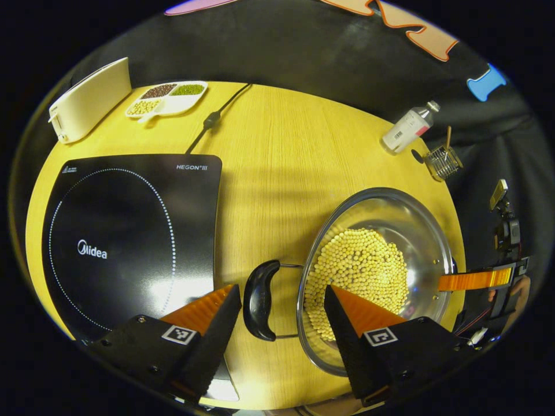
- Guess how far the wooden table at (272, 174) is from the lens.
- ~259 millimetres.
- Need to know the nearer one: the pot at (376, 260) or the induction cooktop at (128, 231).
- The induction cooktop.
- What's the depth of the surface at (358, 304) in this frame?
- ~101 millimetres.
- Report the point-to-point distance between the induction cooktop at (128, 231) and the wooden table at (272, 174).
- ~202 millimetres.
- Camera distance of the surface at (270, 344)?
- ~157 millimetres.
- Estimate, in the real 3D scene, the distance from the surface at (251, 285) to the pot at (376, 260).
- ~195 millimetres.
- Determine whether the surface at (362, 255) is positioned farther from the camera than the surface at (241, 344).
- Yes.
